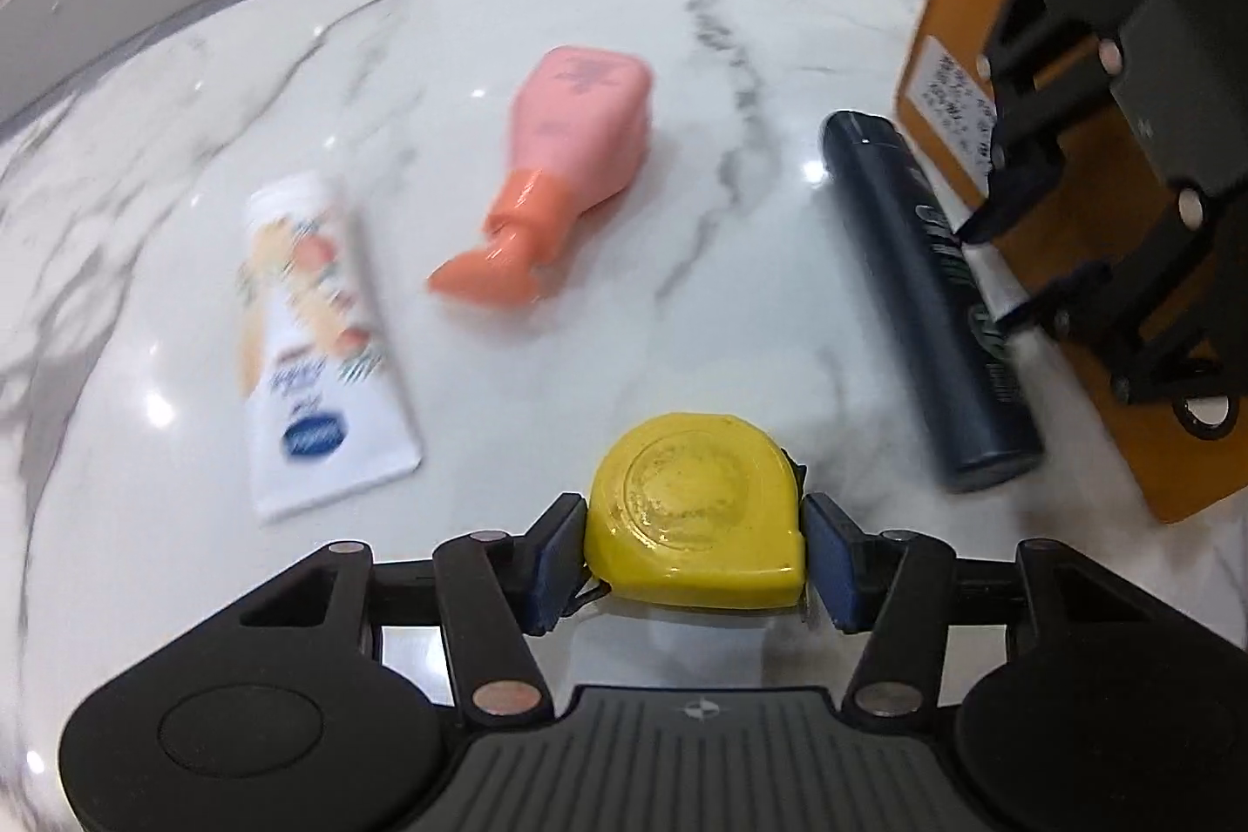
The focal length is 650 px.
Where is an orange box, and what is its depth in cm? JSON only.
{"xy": [1148, 443], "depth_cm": 18.4}
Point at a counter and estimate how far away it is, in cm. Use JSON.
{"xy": [742, 33], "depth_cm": 29.9}
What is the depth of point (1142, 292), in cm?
13.2
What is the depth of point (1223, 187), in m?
0.10
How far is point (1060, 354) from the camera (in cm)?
22.0
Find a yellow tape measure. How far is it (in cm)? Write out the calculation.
Position in the image: (697, 514)
Edges: (588, 508), (800, 515)
Size in pixels = sqrt((800 - 588)^2 + (515 - 508)^2) = 212 px
Physical size: about 4.6 cm
Depth = focal length * physical size / size in pixels = 650 * 4.6 / 212 = 14.1 cm
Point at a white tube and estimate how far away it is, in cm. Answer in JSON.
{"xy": [315, 347], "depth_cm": 17.6}
